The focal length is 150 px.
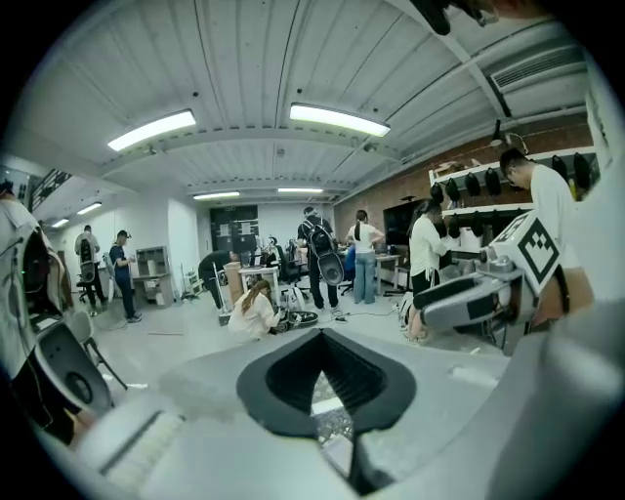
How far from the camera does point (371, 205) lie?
127.32 inches

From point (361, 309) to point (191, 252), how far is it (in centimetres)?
387.8

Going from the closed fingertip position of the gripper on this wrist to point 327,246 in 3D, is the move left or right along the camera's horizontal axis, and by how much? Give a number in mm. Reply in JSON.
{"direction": "right", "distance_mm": 196}

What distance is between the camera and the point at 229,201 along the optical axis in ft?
12.362

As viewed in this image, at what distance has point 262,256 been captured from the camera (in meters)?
2.264

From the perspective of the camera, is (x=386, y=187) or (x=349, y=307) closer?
(x=349, y=307)

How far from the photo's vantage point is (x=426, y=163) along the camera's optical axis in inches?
70.57

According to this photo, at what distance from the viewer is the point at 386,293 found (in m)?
2.398

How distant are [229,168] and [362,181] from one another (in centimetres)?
311.6

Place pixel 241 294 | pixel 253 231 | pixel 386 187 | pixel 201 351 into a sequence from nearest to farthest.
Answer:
1. pixel 201 351
2. pixel 241 294
3. pixel 386 187
4. pixel 253 231

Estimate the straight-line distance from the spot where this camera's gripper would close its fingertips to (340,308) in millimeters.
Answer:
2268

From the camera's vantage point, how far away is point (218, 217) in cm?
386.9

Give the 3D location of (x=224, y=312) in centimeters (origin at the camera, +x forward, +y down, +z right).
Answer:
(186.6, 88.7, -130.0)

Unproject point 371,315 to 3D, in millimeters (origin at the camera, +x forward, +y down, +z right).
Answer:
(1863, 882, 812)

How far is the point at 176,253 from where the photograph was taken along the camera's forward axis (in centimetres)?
237.0

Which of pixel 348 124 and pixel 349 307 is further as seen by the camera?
pixel 349 307

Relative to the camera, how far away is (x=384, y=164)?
8.541 feet

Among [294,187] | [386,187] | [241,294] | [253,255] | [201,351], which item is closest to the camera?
[201,351]

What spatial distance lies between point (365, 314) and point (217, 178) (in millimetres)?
3894

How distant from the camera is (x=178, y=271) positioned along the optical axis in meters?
2.357

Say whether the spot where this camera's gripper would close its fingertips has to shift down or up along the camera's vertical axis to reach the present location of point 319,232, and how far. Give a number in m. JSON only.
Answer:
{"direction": "up", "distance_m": 0.323}

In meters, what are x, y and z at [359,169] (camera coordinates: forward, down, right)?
(2.950, -1.868, 1.051)

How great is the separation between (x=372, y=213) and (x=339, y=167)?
1286 millimetres

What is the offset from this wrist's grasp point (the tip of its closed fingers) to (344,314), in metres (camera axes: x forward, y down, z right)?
(1.862, 0.839, 0.437)

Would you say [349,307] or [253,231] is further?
[253,231]

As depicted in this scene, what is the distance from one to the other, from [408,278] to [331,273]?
141.5 cm

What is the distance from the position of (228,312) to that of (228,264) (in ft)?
2.384
